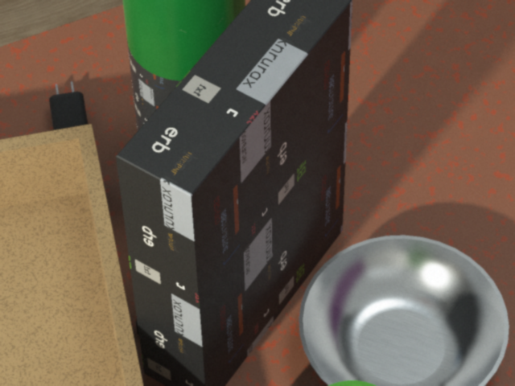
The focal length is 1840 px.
Which of these is closer to the viewer: pixel (43, 268) or pixel (163, 244)?
a) pixel (43, 268)
b) pixel (163, 244)
b
How far back from the lens is pixel (327, 90)?
a) 0.8 metres
b) 1.9 metres
c) 1.3 metres
d) 0.6 metres
c
In this picture, how far from the camera is pixel (82, 277)?
a) 1.4 metres
b) 2.5 metres
a
The charger seen at (67, 109): more than 0.6 metres from the lens or not?
a) No
b) Yes
b
How far into the scene is pixel (65, 376), counting from the camera?
a) 0.5 metres
b) 1.4 metres
c) 0.8 metres
b
